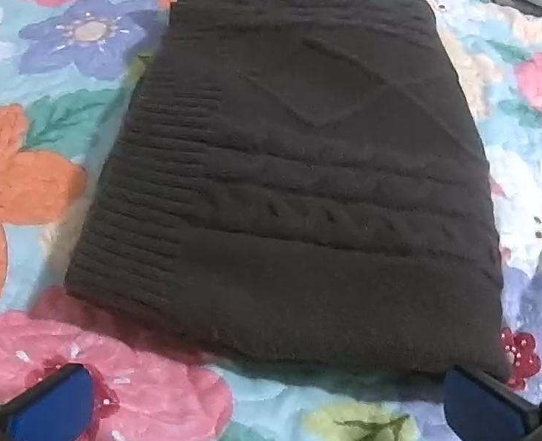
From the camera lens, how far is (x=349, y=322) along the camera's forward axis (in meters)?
0.281

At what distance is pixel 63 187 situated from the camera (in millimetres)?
358

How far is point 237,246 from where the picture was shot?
0.958ft

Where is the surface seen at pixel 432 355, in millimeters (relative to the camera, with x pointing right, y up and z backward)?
(87, -72, -281)

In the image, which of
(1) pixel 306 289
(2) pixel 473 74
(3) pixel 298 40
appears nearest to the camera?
(1) pixel 306 289

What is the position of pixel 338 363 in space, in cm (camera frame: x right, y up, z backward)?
(3.6, -7.5, -28.1)

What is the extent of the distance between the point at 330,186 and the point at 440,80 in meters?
0.142

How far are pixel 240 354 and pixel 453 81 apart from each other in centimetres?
25.9

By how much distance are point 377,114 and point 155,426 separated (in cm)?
23.3

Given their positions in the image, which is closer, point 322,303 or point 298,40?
point 322,303

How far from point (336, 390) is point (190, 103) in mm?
192

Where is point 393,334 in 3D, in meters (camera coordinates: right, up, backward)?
(0.065, -0.059, -0.280)

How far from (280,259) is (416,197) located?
90 millimetres

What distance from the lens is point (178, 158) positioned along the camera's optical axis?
0.311m

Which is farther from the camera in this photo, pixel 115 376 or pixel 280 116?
pixel 280 116

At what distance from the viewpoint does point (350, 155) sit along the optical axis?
12.77 inches

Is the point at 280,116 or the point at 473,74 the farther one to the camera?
the point at 473,74

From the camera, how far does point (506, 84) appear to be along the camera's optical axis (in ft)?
1.735

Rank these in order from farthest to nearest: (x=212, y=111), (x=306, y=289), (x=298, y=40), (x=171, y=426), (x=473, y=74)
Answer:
(x=473, y=74) > (x=298, y=40) > (x=212, y=111) > (x=306, y=289) > (x=171, y=426)

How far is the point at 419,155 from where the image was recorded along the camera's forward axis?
336mm

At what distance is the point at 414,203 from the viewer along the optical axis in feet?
1.026

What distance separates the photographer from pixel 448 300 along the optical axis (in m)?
0.287

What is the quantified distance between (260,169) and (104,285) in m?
0.108
